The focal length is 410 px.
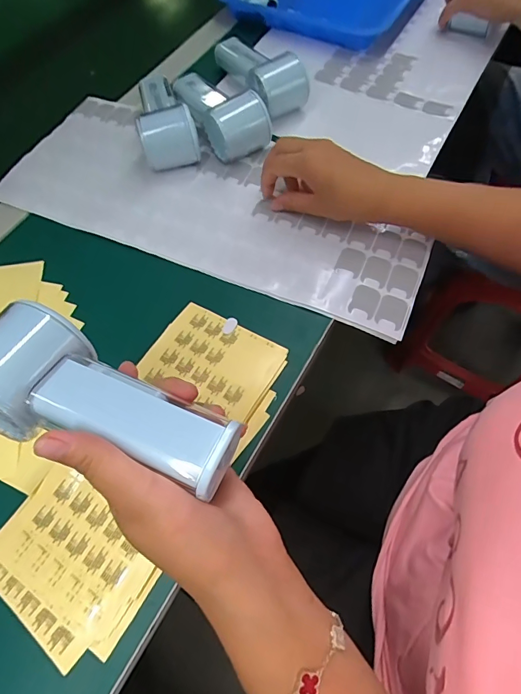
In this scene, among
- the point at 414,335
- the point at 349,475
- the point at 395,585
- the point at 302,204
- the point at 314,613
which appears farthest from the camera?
the point at 414,335

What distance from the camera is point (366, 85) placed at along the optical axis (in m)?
0.53

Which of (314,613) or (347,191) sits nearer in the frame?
(314,613)

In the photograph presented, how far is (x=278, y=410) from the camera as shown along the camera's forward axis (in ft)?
1.12

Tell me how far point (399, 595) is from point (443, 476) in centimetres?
10.5

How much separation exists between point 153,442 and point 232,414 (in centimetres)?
14.1

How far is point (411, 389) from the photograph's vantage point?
1.09 metres

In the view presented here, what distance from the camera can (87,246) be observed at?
428mm

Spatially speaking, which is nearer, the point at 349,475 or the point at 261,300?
the point at 261,300

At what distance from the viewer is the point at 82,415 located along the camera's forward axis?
8.00 inches

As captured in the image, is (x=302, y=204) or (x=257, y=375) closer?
(x=257, y=375)

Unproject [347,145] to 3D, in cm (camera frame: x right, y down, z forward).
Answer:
(12.8, -29.5, 60.2)

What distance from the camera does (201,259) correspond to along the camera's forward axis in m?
0.41

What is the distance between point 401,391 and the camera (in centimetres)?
110.1

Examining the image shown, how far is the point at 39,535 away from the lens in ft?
0.99

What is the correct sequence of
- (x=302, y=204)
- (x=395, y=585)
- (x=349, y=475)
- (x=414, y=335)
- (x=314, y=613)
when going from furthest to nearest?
(x=414, y=335), (x=349, y=475), (x=302, y=204), (x=395, y=585), (x=314, y=613)

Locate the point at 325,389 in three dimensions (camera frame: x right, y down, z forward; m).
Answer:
(0.182, 0.119, 1.145)

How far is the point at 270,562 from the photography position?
20.0 centimetres

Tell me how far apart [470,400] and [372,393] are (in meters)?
0.70

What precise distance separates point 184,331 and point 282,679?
263 millimetres

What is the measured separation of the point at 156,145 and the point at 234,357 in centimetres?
24.6

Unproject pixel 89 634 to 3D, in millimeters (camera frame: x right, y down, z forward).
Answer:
(-114, 193, 275)

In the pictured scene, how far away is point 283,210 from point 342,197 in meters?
0.07
